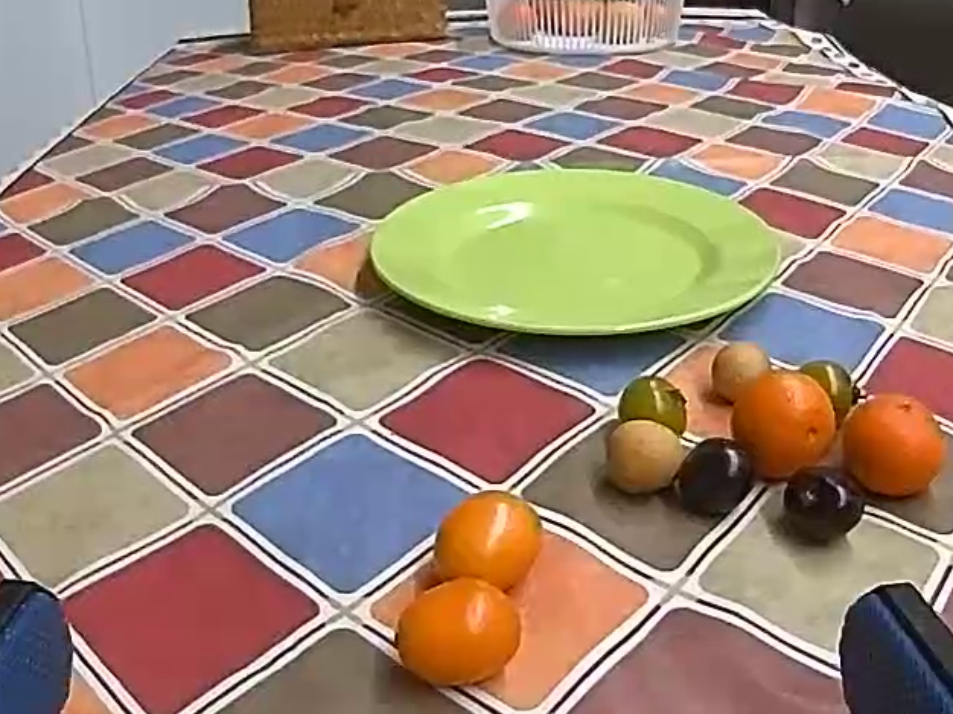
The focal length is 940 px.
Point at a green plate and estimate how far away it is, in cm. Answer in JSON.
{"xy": [529, 247], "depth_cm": 52.8}
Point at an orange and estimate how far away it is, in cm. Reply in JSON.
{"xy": [783, 419], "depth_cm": 32.1}
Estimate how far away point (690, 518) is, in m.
0.320
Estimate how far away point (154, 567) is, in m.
0.308
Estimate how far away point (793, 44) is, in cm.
110.4
